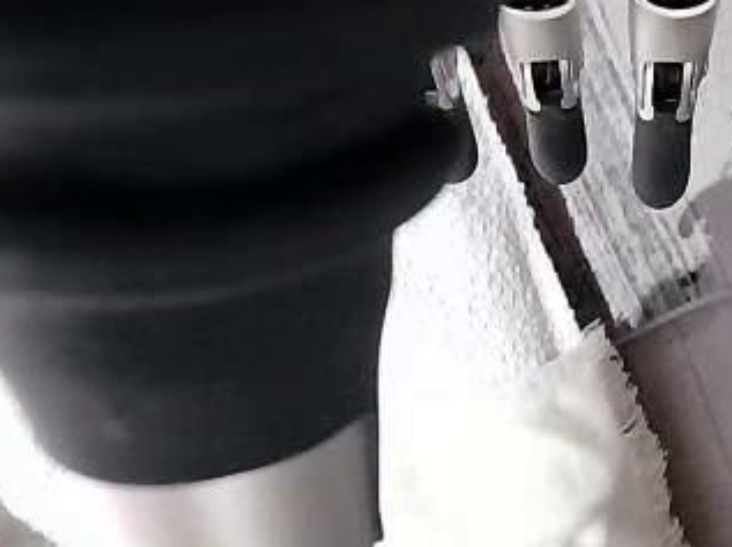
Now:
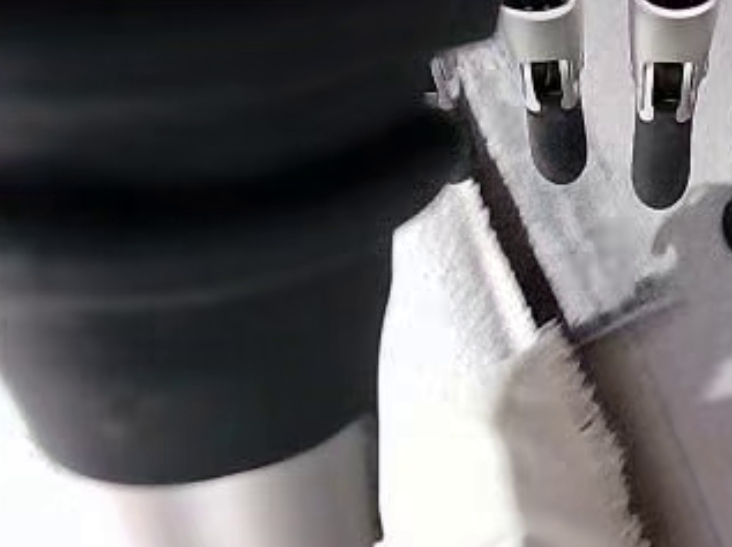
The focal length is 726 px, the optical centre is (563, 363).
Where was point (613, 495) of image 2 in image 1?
[656, 497]
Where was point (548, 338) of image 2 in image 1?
[593, 337]
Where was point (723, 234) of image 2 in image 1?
out of view
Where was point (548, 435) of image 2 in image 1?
[593, 436]
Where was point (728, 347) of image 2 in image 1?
out of view
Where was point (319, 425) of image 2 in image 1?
on the gripper
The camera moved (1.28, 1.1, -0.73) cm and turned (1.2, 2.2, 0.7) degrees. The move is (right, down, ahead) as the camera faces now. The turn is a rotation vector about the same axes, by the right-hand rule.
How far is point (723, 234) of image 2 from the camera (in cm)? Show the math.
Same point in image 1: out of view, so can't triangulate
Depth ~ 57.8 cm
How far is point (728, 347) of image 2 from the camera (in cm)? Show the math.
Same point in image 1: out of view, so can't triangulate
Depth ~ 58.4 cm
